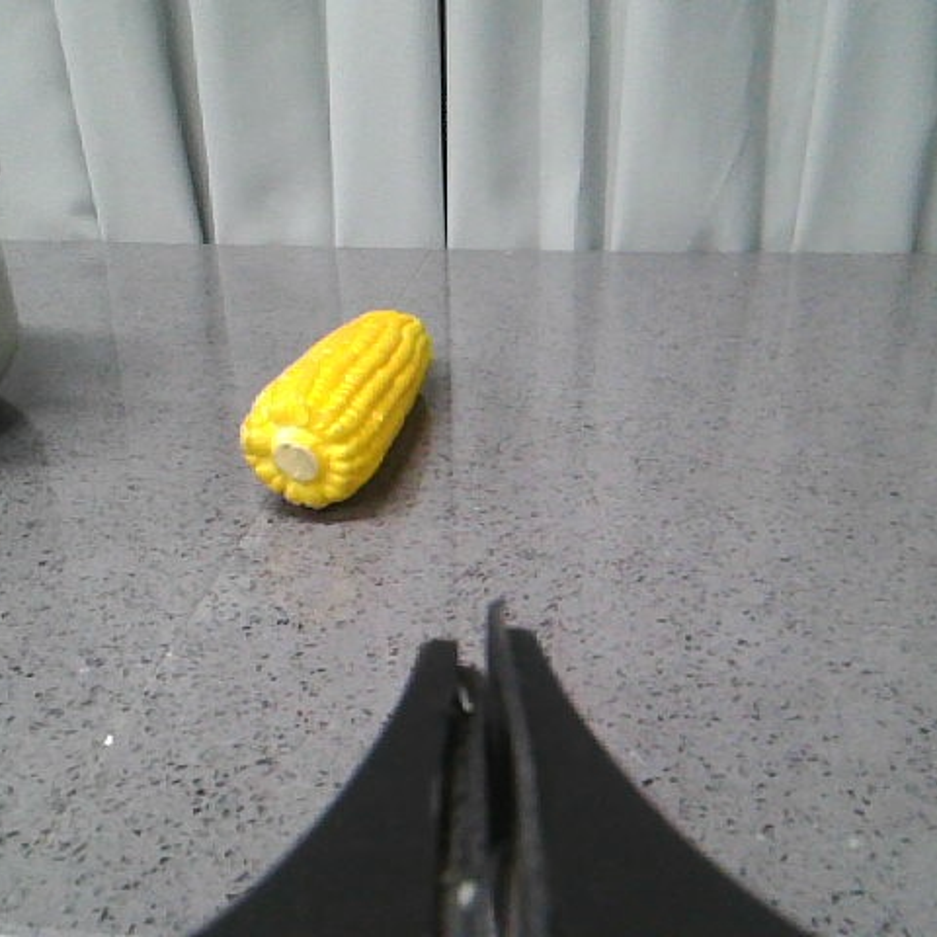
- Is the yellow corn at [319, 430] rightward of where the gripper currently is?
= No
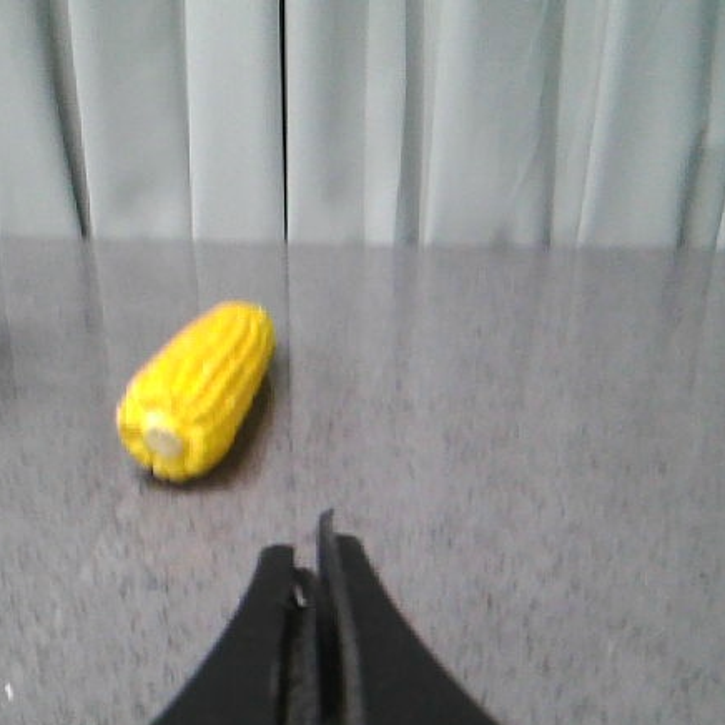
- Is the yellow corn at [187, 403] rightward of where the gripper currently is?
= No
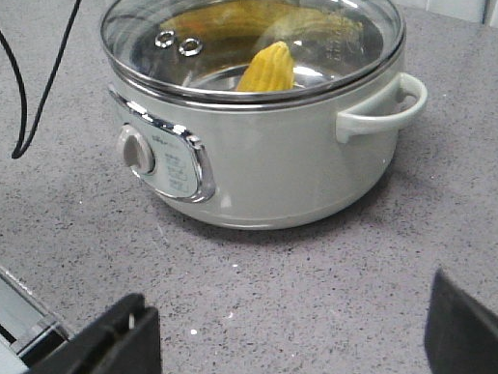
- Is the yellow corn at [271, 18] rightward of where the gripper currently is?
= No
